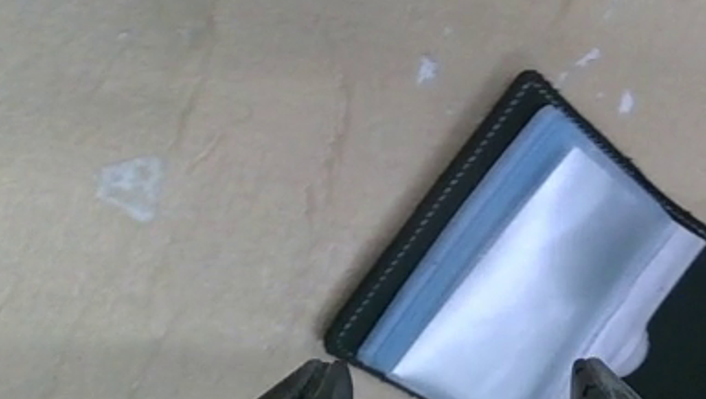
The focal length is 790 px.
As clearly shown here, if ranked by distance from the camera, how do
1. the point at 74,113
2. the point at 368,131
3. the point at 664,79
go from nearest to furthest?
the point at 74,113 < the point at 368,131 < the point at 664,79

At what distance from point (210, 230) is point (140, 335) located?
1.38 inches

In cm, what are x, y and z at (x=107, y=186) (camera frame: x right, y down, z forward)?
(-6.1, -0.3, 21.6)

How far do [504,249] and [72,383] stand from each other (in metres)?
0.127

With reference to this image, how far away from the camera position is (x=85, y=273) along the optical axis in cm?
22.1

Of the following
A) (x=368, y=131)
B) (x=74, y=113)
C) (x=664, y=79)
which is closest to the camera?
(x=74, y=113)

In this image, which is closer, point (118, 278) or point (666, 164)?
point (118, 278)

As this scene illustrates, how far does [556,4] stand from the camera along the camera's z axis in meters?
0.234

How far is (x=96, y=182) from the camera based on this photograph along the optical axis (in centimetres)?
21.5

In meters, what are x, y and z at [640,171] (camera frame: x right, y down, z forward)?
(0.097, -0.010, 0.256)

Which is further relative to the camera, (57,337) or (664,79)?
(664,79)

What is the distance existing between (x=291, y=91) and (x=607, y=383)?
13.1 centimetres

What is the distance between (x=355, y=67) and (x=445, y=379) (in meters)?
0.099

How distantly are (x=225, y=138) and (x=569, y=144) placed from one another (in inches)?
3.88

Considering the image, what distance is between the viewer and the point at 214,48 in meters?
0.213

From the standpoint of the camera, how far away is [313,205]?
0.232 metres

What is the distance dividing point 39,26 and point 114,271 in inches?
2.49

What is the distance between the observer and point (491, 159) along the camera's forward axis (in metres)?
0.234

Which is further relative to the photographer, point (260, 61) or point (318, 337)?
point (318, 337)

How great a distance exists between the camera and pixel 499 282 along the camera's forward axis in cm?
24.2

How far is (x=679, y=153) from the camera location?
0.859ft

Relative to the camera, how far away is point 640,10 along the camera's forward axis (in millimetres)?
242

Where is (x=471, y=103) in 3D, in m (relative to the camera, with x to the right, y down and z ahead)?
(0.036, -0.028, 0.236)
